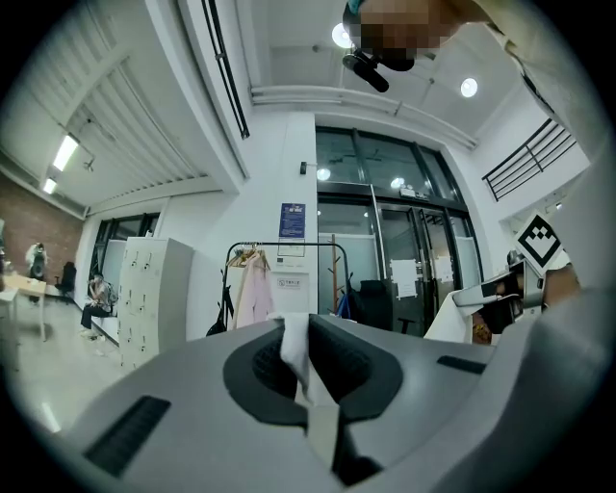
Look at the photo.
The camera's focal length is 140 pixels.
Is the black clothes rack at pixel [308, 244] nearer to the camera than point [277, 188], or the other way round?
The black clothes rack at pixel [308, 244]
Determine whether point [205, 323] or point [386, 119] is closer to the camera.
Point [205, 323]
From where this photo was taken, how far away is point [201, 330]?
4.5 ft
Between point [262, 314] and point [403, 164], how much farther out is the latter?
5.7 ft
